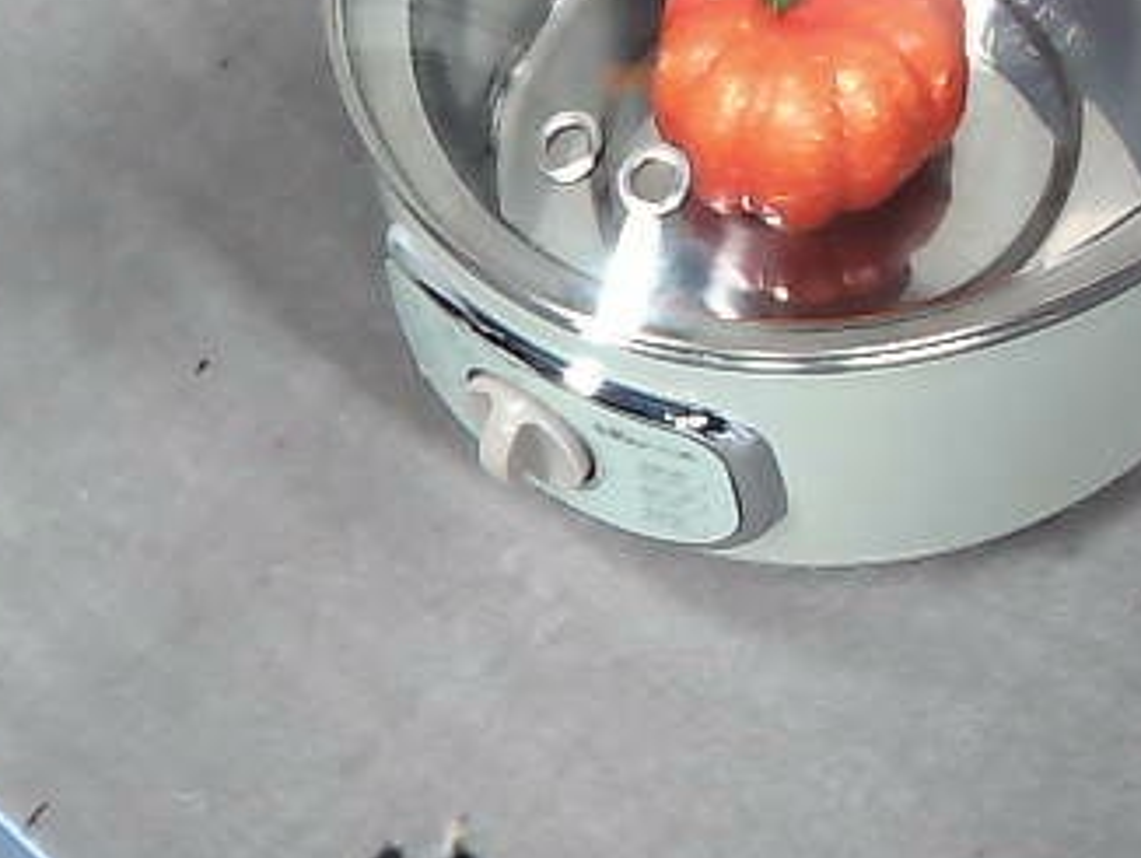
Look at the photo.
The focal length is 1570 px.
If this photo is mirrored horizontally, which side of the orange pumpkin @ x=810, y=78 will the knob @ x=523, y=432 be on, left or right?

Right

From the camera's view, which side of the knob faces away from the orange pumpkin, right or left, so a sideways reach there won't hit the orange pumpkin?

Left

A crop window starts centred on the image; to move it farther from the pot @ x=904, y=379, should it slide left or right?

Left

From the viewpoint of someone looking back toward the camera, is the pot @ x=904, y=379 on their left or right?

Left

